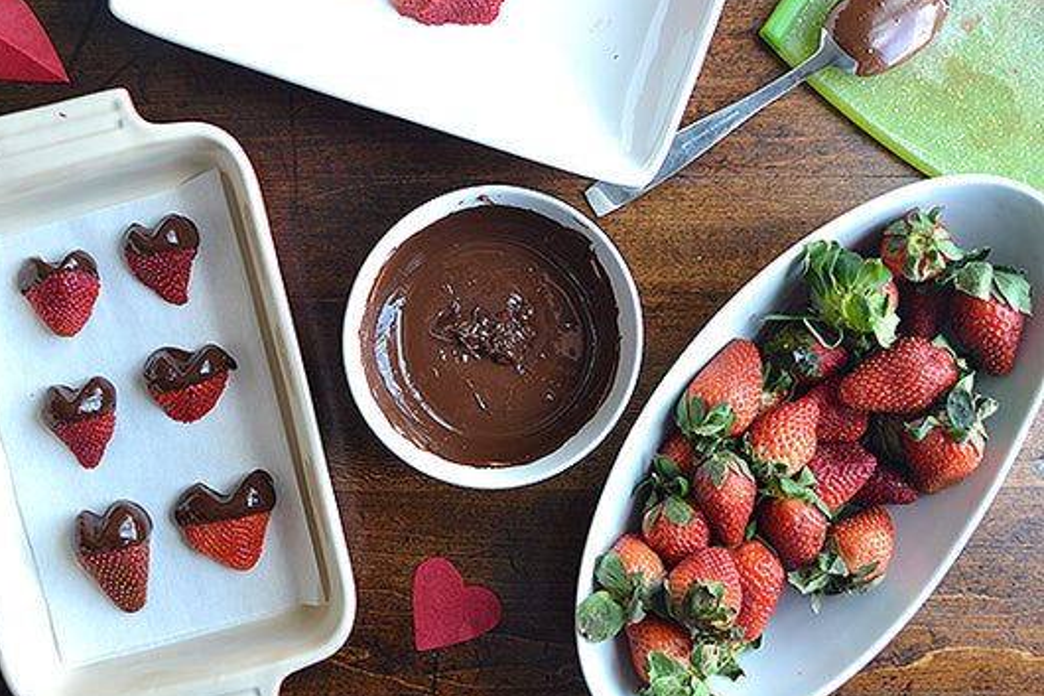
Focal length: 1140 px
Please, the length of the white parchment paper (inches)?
7.0 inches

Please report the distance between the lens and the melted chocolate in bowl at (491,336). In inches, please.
18.2 inches

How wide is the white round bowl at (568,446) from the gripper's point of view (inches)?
4.6 inches

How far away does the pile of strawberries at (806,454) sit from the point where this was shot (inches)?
17.3 inches

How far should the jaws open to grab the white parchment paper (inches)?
4.4 inches

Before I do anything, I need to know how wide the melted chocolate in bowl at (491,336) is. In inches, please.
4.1 inches

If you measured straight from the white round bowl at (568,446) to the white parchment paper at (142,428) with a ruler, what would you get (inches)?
6.8 inches

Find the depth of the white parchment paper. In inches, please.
18.4 inches

